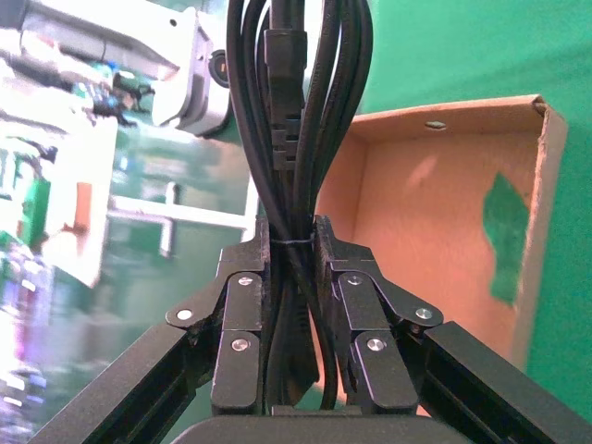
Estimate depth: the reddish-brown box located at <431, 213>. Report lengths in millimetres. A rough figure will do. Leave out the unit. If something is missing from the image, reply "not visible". 314
